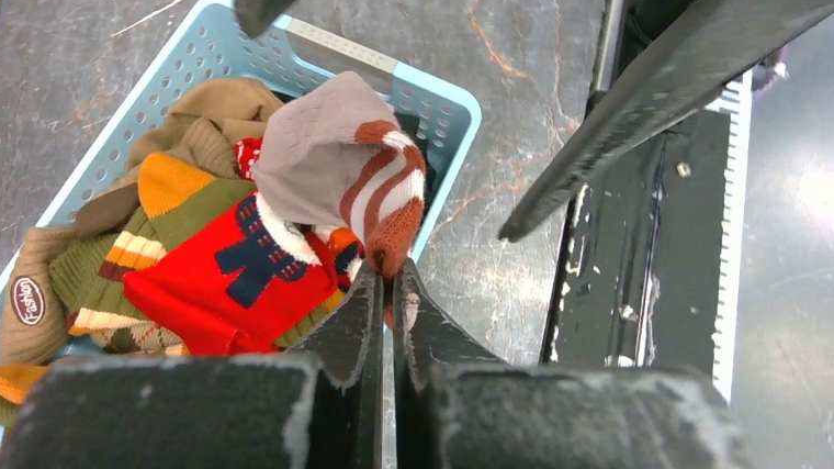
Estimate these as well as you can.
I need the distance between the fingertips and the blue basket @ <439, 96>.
182 mm
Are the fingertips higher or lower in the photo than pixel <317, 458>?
higher
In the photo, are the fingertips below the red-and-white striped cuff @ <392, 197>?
yes
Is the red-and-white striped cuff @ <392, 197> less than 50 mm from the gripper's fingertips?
yes
